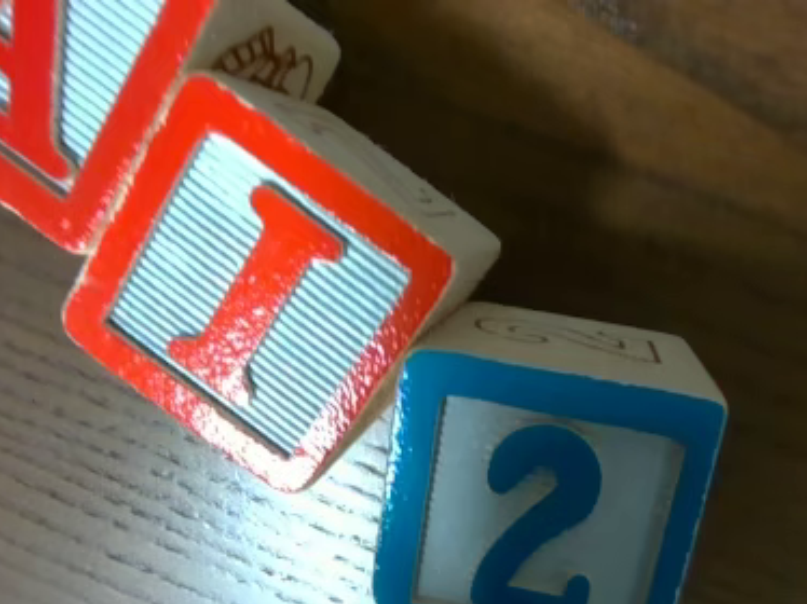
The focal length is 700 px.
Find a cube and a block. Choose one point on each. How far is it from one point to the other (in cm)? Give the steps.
Cube: at (26, 85), depth ≈ 6.6 cm
Block: at (564, 417), depth ≈ 6.3 cm
Offset in the image plane ≈ 6.0 cm
Depth offset = 6.6 − 6.3 = 0.3 cm
Distance = √(offset in the image plane² + depth offset²) = √(6.0² + 0.3²) = 6.0 cm
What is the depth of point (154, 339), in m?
0.07
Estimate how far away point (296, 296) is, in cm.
6.5
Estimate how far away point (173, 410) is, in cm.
7.1
